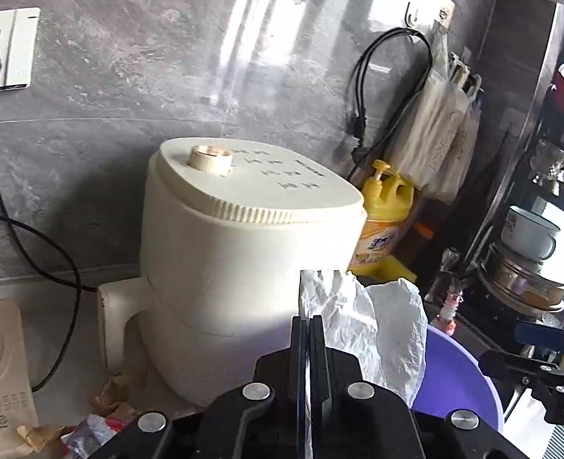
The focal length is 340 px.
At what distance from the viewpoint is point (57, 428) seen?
0.697 ft

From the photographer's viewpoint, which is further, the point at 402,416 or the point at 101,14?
the point at 101,14

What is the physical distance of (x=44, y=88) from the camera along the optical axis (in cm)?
27.4

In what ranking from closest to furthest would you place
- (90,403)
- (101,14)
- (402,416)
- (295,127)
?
(402,416), (101,14), (90,403), (295,127)

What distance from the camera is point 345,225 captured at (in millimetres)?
295

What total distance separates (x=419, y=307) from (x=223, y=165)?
7.82 inches

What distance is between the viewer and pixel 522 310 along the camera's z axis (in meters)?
0.53

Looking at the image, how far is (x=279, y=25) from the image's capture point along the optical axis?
0.39 metres

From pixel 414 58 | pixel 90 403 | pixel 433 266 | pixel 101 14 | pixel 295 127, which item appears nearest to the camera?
pixel 101 14

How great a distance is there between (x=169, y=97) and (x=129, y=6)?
0.13m

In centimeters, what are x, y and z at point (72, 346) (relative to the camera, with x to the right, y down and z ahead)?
(-27.0, 14.5, 34.7)

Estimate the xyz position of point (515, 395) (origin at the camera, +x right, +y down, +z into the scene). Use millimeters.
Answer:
(419, 298, 440)

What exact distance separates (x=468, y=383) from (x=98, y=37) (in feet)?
1.73

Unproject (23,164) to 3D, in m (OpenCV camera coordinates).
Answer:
(-0.302, -0.078, 0.298)

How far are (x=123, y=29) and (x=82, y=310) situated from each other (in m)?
0.37

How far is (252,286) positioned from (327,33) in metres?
0.39

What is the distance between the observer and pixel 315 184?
320mm

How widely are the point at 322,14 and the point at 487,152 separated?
0.49 meters

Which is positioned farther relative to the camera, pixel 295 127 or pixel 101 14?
pixel 295 127

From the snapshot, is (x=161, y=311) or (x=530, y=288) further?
(x=530, y=288)

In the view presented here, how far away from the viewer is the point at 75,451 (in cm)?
19.4

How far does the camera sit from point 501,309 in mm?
572

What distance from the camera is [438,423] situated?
6.6 centimetres
